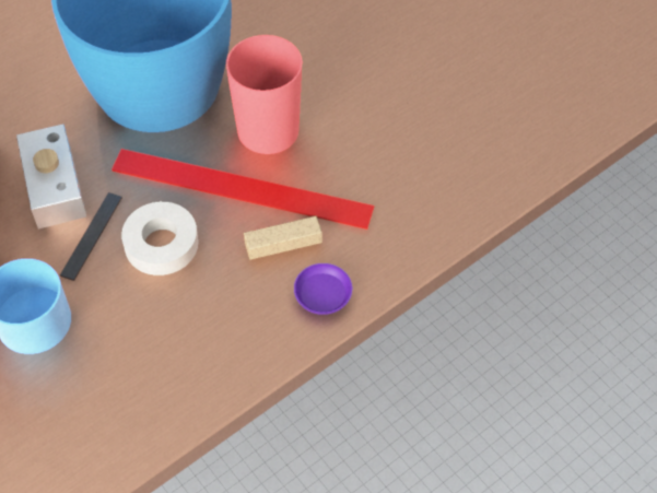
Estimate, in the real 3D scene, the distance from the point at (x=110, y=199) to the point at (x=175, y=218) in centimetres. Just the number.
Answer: 7.4
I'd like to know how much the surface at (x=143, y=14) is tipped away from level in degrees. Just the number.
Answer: 77
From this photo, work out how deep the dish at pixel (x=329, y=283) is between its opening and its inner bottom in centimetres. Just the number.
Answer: 0.8
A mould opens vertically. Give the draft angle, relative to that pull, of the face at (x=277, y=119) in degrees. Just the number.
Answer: 3
